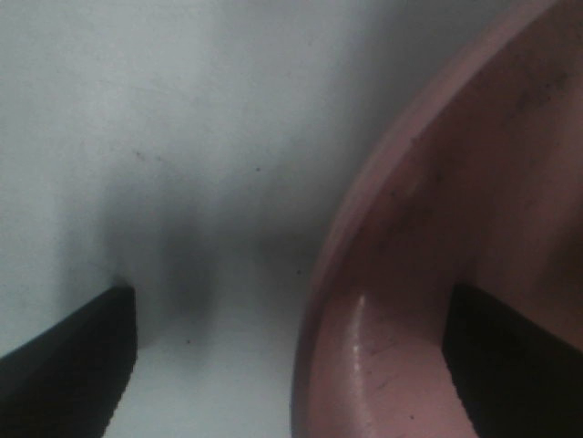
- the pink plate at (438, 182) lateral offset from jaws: right: 3.4 cm
